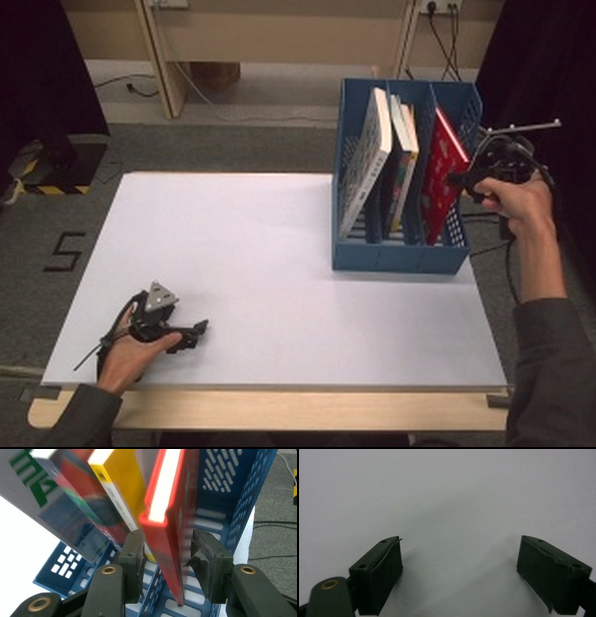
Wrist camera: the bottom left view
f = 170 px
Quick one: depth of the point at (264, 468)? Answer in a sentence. The depth at the point at (264, 468) is 13.2 centimeters.
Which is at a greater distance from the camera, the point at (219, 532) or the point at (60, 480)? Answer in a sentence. Between the point at (219, 532) and the point at (60, 480), the object deeper in the scene is the point at (219, 532).
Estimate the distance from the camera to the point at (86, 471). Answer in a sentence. From the viewpoint of this photo, the point at (86, 471) is 13.5 centimeters away.
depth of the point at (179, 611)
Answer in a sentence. The camera's distance to the point at (179, 611) comes out to 26.8 centimeters.
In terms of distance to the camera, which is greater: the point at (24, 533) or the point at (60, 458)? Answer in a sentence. Seen from the camera, of the point at (24, 533) and the point at (60, 458) the further one is the point at (24, 533).
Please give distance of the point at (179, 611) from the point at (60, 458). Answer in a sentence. As the crow flies, the point at (179, 611) to the point at (60, 458) is 25.8 centimeters.
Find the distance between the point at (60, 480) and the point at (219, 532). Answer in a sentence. The point at (219, 532) lies at a distance from the point at (60, 480) of about 28.0 centimeters.
